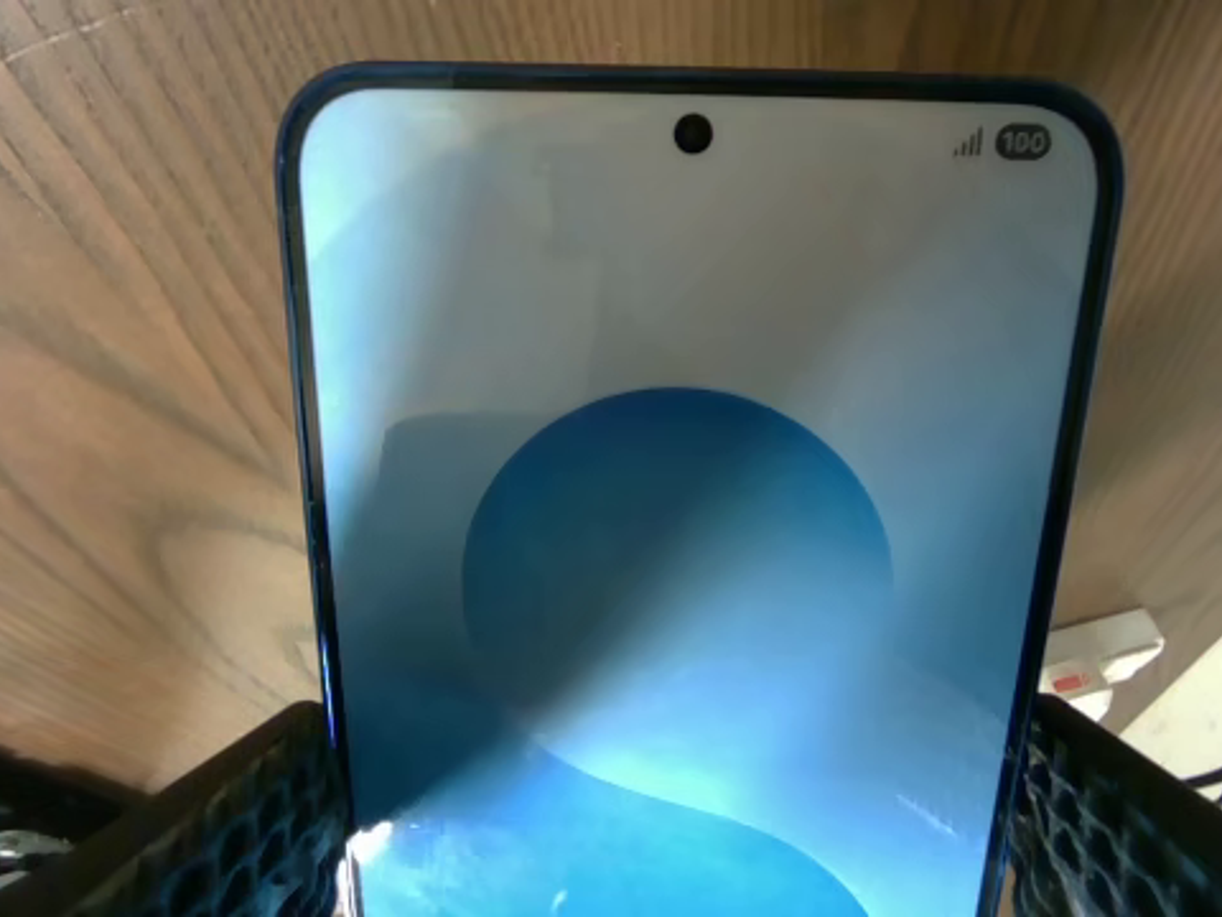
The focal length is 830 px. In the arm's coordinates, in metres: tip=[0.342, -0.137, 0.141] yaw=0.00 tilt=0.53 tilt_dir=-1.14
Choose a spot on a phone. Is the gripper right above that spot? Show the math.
Phone: pixel (688, 459)
Going straight down, the gripper lands at: (647, 752)
Gap right in the picture ≈ 0.008 m
Gap up in the picture ≈ 0.034 m
Picture right, in the arm's axes = (cos(yaw), sin(yaw)) = (cos(0.00), sin(0.00)) = (1.000, 0.000)
Picture up, in the arm's axes = (-sin(yaw), cos(yaw)) = (0.000, 1.000)
Move = gap right × picture right + gap up × picture up = 0.008 × (1.000, 0.000) + 0.034 × (0.000, 1.000) = (0.008, 0.034) m
New position = tip + move = (0.342, -0.137) + (0.008, 0.034) = (0.350, -0.103) m
Distance to move = √(0.008² + 0.034²) = 0.035 m
Lined up (within 0.02 m)? 0.035 ≥ 0.02, so no
